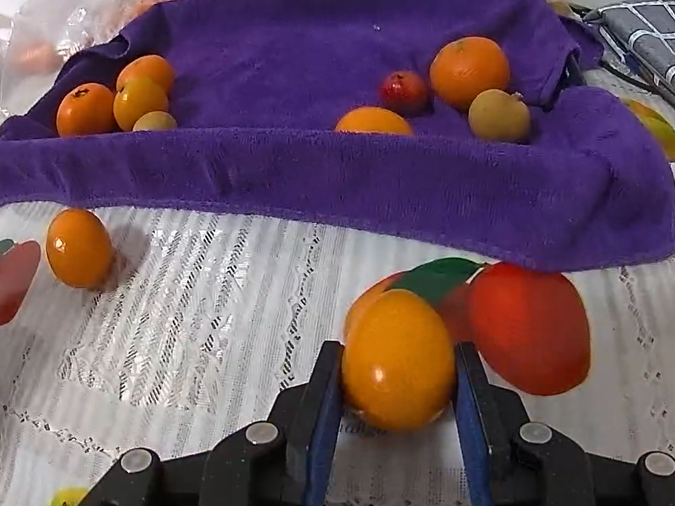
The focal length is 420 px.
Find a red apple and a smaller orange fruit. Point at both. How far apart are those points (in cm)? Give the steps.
Red apple: at (406, 94), depth: about 19.4 cm
Smaller orange fruit: at (77, 241), depth: about 13.0 cm
Gap in the image plane: about 15.0 cm
Depth gap = 19.4 - 13.0 = 6.4 cm
Straight-line distance = sqrt(gap in the image plane^2 + depth gap^2) = sqrt(15.0^2 + 6.4^2) = 16.3 cm
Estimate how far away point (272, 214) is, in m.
0.164
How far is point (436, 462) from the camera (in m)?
0.108
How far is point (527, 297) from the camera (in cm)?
14.1
